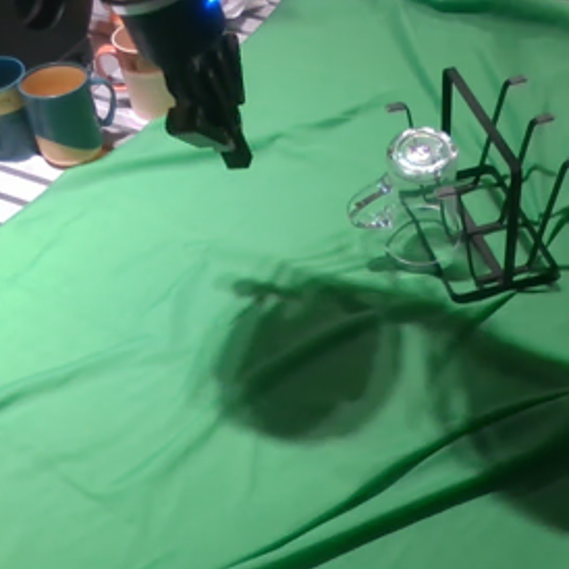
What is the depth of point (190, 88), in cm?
74.5
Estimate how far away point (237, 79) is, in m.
0.82
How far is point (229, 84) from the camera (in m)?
0.79
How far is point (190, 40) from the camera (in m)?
0.72
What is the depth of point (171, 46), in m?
0.72
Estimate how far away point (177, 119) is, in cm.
74.5
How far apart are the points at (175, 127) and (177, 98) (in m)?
0.02
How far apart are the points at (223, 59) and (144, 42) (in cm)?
7.5
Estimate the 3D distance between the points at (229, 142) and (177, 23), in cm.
12.6
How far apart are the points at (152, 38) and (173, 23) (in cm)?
2.1
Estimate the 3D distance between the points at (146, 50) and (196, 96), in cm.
5.1
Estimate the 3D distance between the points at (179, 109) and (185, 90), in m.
0.01
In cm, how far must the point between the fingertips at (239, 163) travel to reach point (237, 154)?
2.1
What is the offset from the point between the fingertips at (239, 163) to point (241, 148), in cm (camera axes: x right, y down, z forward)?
0.4, -0.8, -2.1
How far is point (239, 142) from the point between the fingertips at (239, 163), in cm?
2.8
